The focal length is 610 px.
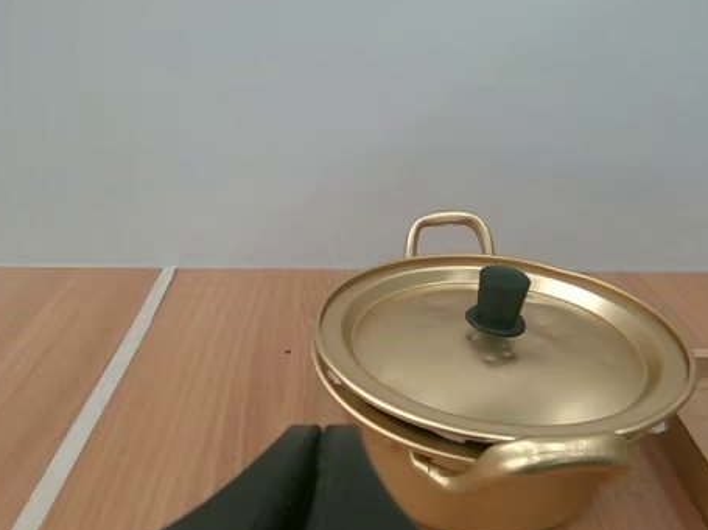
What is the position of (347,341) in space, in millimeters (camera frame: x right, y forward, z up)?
(-3, 272, -34)

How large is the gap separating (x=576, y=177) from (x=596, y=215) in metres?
0.04

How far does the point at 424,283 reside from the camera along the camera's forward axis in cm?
32.8

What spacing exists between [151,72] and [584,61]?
0.30 meters

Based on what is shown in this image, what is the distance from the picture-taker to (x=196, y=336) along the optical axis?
40.8cm

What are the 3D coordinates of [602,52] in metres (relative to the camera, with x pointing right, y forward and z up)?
(0.171, 0.414, 0.147)

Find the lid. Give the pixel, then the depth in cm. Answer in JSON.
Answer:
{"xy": [503, 345], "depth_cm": 26.4}

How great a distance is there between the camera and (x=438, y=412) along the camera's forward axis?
22.0 centimetres

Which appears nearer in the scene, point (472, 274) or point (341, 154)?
point (472, 274)

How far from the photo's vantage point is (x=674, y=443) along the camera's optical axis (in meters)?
0.30

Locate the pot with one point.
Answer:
(503, 491)

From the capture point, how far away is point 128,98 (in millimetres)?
436

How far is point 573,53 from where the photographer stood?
41.5cm

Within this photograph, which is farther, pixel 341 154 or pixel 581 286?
pixel 341 154

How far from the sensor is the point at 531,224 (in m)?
0.47

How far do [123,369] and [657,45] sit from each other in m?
0.41

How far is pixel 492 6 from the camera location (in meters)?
0.40

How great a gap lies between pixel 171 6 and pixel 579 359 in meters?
0.34

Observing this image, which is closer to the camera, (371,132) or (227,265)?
(371,132)
